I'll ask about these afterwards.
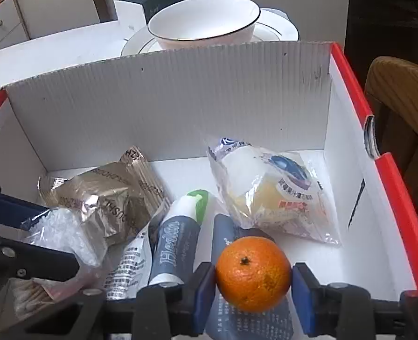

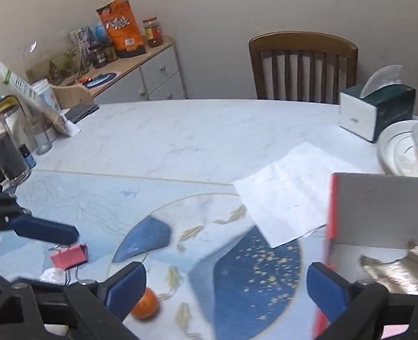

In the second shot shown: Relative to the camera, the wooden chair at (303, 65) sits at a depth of 119.1 centimeters.
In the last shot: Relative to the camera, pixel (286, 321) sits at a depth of 28.1 centimeters.
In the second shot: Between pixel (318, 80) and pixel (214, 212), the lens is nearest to pixel (214, 212).
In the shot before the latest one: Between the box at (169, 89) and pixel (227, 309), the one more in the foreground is pixel (227, 309).
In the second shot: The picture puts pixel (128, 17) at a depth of 111.6 centimeters.
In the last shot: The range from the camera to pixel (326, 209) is 39.0 centimeters.
